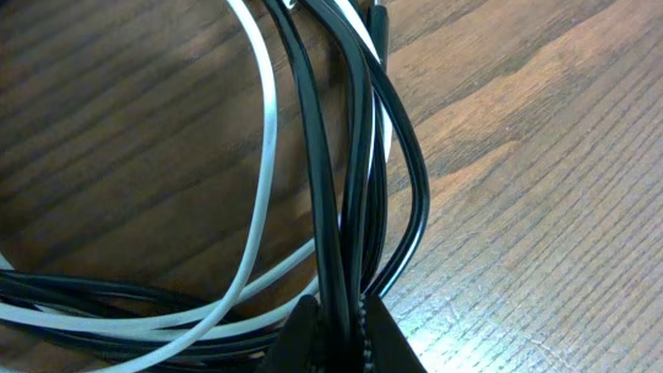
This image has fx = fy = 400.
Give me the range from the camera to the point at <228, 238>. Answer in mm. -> around 121 mm
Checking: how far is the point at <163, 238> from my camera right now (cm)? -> around 11.8 cm
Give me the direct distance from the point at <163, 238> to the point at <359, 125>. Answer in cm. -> around 6.6 cm
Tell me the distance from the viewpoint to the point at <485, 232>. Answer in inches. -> around 5.2 in
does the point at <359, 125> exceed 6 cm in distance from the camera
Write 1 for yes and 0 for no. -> 1
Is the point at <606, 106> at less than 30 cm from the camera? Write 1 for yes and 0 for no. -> 1
